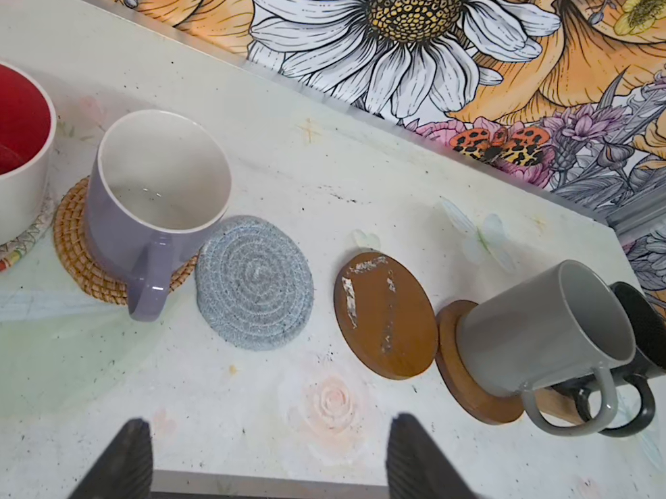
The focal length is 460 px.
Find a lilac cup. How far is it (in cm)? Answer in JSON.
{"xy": [183, 168], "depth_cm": 33.7}
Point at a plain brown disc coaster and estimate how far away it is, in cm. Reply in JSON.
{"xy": [386, 320], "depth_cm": 41.1}
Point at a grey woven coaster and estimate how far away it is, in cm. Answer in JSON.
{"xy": [250, 275], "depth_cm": 37.6}
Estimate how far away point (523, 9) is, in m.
0.504
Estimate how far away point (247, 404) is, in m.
0.325
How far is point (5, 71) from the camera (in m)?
0.278
